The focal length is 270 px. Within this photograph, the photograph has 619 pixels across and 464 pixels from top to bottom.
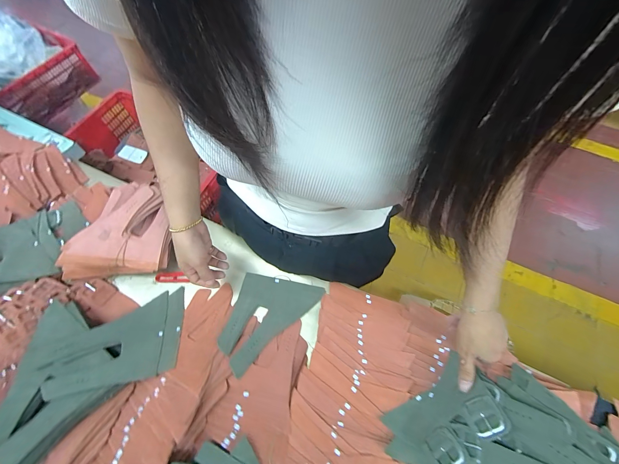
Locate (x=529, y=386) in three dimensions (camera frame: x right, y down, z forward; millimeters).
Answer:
(338, 239, 409)

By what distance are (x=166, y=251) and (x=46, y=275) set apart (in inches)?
9.29

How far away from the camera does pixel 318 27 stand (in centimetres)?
15.8

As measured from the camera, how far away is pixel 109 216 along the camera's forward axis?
52.9 centimetres

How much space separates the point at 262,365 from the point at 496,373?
15.45 inches

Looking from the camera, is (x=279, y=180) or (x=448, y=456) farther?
(x=448, y=456)

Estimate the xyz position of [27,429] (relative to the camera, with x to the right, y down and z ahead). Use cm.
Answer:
(-41.2, 28.8, 38.8)

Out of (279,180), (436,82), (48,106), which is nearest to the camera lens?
(436,82)

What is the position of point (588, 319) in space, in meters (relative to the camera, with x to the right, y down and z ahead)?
(1.270, 0.401, 1.213)

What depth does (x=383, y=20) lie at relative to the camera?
0.151 metres

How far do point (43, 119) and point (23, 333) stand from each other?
1.256 meters

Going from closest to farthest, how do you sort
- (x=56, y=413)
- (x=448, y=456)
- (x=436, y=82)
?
(x=436, y=82) → (x=448, y=456) → (x=56, y=413)

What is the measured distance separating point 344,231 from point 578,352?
1.504m

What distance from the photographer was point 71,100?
1.303 meters

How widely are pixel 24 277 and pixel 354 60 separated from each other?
0.716 meters

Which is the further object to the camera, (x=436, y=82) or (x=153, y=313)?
(x=153, y=313)

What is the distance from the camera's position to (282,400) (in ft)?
1.443

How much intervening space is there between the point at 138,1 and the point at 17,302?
614mm

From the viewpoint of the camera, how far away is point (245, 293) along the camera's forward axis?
55.4 cm

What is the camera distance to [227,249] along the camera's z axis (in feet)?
1.979

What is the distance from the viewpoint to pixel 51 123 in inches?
49.40

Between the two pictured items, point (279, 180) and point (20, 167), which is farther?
point (20, 167)

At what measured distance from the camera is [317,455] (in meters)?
0.402
